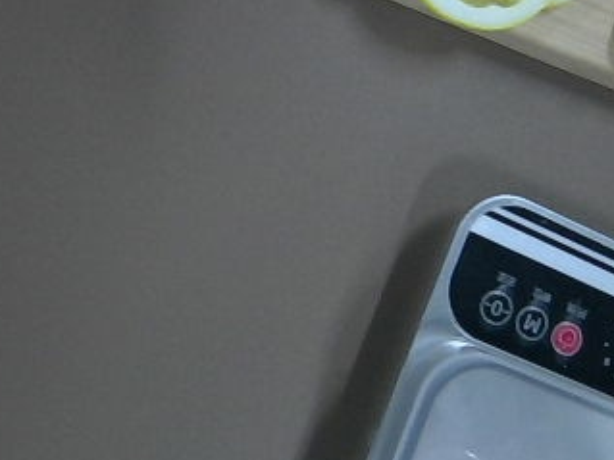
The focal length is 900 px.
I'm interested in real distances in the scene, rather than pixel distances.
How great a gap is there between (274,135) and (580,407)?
13.7 centimetres

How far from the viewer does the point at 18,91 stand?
0.285 metres

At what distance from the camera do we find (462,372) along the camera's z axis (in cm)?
29.5

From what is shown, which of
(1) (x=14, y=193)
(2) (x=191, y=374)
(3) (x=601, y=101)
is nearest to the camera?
(1) (x=14, y=193)

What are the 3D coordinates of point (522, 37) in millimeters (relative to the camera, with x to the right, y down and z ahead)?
(75, -67, 316)

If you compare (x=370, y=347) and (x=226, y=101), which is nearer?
(x=226, y=101)

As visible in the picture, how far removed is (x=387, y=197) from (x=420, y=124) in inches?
1.14

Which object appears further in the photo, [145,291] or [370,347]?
[370,347]

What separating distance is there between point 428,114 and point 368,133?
24 mm

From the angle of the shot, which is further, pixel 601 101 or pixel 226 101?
pixel 601 101

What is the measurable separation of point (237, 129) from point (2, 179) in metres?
0.080

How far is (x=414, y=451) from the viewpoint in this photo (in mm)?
291

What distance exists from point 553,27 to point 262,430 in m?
0.174

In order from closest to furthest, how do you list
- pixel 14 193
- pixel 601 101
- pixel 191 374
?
pixel 14 193, pixel 191 374, pixel 601 101

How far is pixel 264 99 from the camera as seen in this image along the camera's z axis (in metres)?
0.308

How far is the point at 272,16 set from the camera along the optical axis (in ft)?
1.006

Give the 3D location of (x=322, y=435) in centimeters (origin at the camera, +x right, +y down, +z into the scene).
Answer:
(0.5, 7.3, 32.2)

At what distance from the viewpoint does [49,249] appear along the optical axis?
292 mm

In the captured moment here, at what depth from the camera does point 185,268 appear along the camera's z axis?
0.305 m

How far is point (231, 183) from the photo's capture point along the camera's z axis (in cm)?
30.7

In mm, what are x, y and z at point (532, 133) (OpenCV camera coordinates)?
(83, -36, 336)

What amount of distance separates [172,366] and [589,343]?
0.480 ft

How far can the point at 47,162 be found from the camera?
28.9 cm
